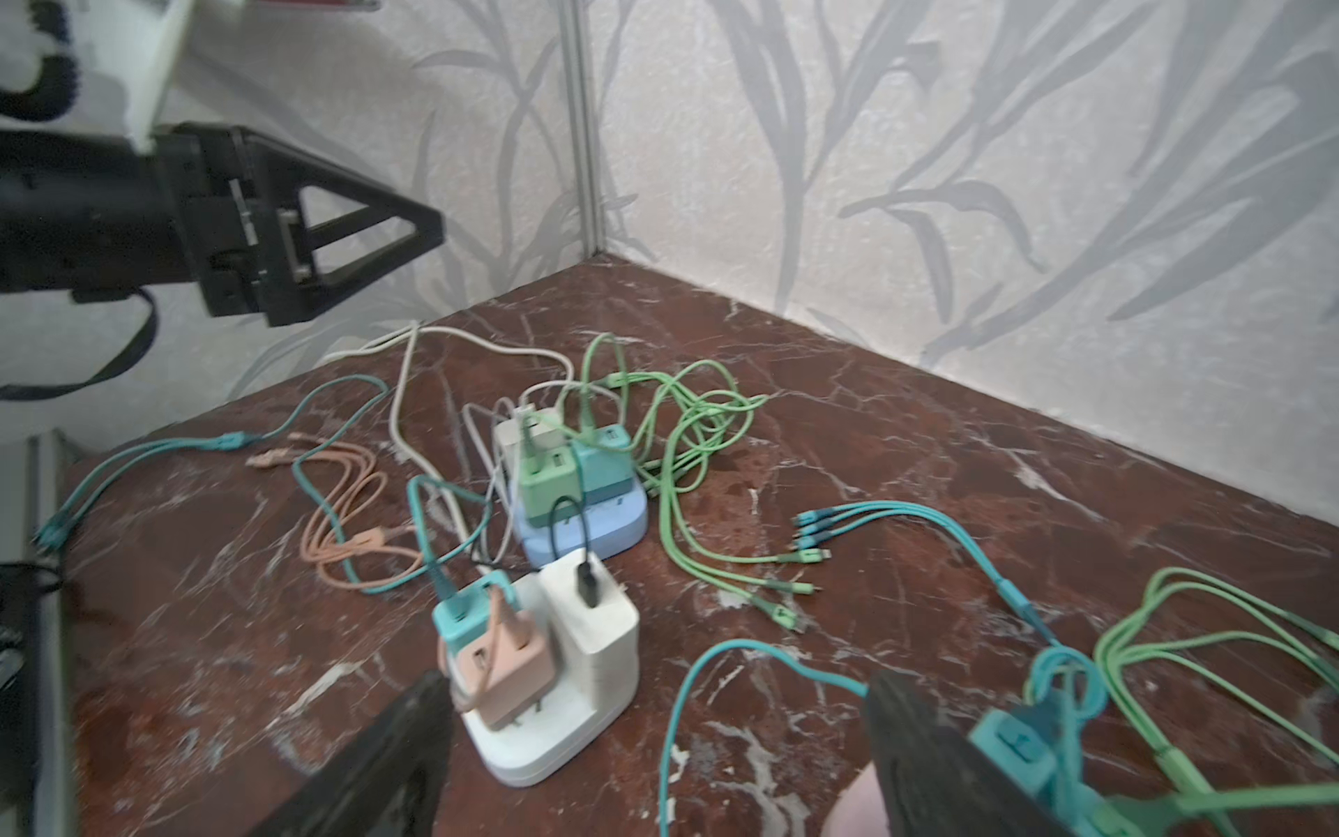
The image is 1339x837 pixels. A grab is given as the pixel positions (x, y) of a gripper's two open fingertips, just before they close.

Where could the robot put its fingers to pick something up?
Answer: [[326, 527], [395, 559]]

